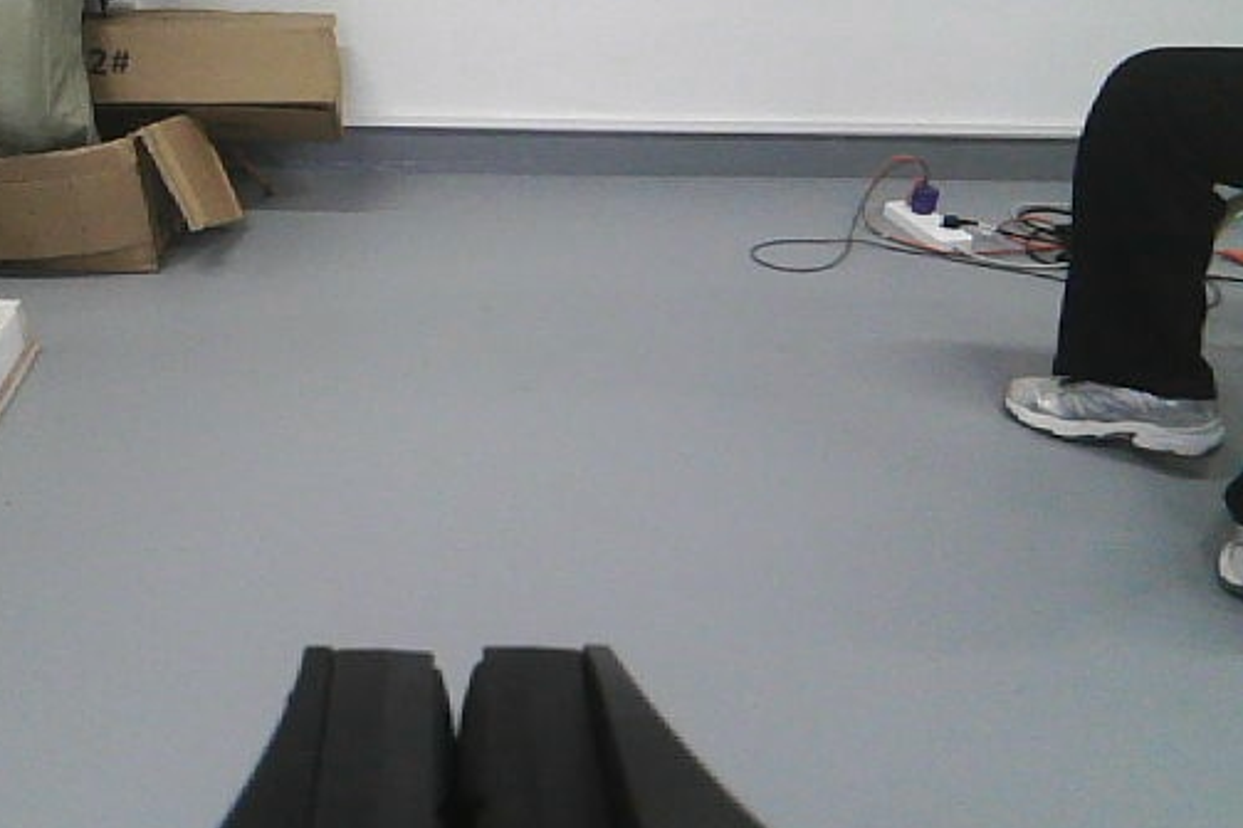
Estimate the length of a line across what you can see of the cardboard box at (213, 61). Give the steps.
Physical span: about 24.0 cm
Edges: (213, 13), (213, 137)
Span in the image = 137 - 13 = 124 px
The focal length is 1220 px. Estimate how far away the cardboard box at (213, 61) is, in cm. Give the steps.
Distance from the camera = focal length * physical span / span in the image = 1220 * 24.0 / 124 = 236.1 cm
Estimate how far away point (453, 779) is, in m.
0.114
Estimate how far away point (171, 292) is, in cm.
227.9
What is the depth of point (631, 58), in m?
2.689
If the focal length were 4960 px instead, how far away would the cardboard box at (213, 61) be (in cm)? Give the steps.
Distance from the camera = focal length * physical span / span in the image = 4960 * 24.0 / 124 = 960.0 cm
